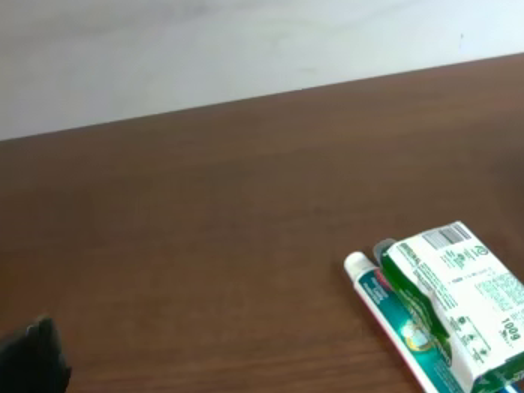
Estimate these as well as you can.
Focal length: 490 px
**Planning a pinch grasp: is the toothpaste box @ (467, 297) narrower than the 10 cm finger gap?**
yes

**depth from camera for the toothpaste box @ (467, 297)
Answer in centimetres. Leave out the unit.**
24.5

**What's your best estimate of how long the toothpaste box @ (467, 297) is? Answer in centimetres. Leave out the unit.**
8.7

